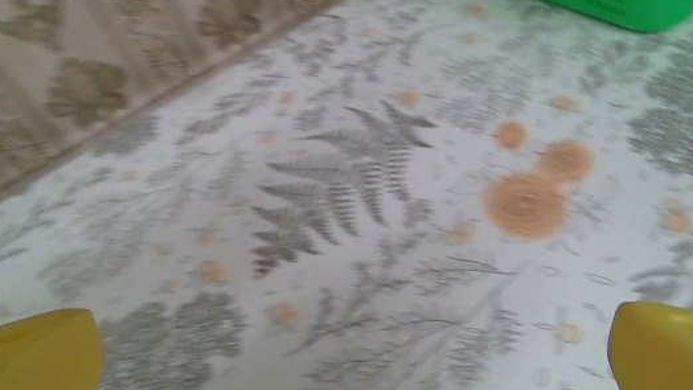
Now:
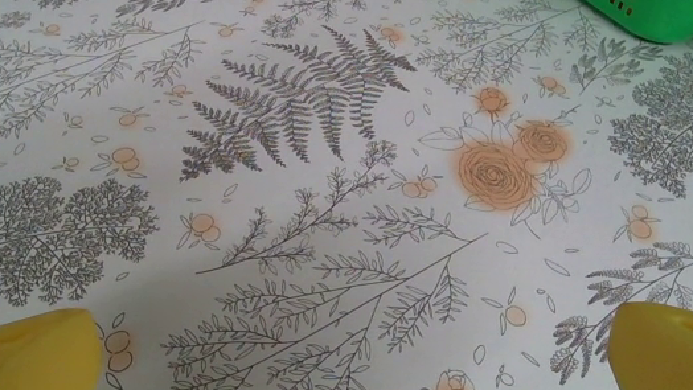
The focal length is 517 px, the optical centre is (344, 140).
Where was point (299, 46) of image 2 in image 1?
[329, 133]
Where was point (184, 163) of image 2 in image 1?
[257, 263]
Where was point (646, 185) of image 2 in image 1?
[673, 177]
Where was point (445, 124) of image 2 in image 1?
[470, 170]
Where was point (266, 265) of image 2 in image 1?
[340, 336]
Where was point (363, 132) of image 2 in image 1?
[399, 197]
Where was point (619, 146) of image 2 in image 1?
[640, 145]
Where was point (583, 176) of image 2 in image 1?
[610, 184]
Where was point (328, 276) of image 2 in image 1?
[394, 334]
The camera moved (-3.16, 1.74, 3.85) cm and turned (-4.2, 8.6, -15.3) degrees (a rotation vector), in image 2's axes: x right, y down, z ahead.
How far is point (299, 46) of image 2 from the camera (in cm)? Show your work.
Match in image 1: (329, 133)
Lens distortion: small
With the camera's turn undone = (329, 133) rotated by (4.2, -8.6, 15.3) degrees = (259, 81)
Parallax in x = 259 - 299 = -40 px
Pixels from centre = 259 - 344 = -85 px
Depth = (focal length × move right - pixels from centre × move ahead) / parallax = (517 × (-3.16) - (-85) × 3.85) / (-40) = (-1633.72 - (-327.25)) / (-40) = -1306.47 / (-40) = 32.7 cm
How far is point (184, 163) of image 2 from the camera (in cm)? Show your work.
Match in image 1: (257, 263)
Lens distortion: small
With the camera's turn undone = (257, 263) rotated by (4.2, -8.6, 15.3) degrees = (151, 190)
Parallax in x = 151 - 184 = -33 px
Pixels from centre = 151 - 344 = -193 px
Depth = (focal length × move right - pixels from centre × move ahead) / parallax = (517 × (-3.16) - (-193) × 3.85) / (-33) = (-1633.72 - (-743.05)) / (-33) = -890.67 / (-33) = 27.0 cm
